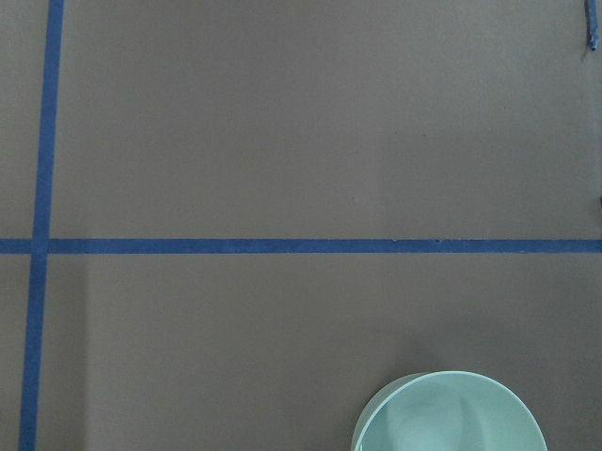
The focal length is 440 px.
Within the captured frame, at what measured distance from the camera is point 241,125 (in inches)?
11.79

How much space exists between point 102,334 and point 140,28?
20.6 cm

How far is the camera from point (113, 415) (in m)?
0.271

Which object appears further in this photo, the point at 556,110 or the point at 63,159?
the point at 556,110

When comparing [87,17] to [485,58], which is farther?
[485,58]

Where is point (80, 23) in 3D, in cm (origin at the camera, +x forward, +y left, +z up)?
(29.4, 14.9, 13.8)

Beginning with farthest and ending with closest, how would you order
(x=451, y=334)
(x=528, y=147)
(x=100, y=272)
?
(x=528, y=147)
(x=451, y=334)
(x=100, y=272)

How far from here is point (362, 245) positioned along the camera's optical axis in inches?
11.82

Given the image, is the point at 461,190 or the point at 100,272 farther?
the point at 461,190

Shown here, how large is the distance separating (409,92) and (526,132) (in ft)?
0.303

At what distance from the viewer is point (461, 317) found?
0.303 meters

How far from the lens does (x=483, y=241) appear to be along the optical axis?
310mm

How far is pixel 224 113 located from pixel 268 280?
4.64 inches

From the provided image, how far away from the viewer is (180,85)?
0.297 meters

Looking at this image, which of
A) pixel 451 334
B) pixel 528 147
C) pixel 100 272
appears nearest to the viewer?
pixel 100 272

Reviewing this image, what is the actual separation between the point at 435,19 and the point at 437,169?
0.374 feet

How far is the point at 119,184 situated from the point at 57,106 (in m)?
0.066

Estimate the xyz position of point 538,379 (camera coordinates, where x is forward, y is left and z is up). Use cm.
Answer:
(30.4, -16.5, -10.5)

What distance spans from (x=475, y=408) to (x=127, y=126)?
0.978 ft

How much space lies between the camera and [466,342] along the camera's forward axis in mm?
301

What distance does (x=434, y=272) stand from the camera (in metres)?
0.304

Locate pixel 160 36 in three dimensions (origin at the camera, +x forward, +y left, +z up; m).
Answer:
(0.300, 0.097, 0.132)

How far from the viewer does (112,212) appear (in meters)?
0.284
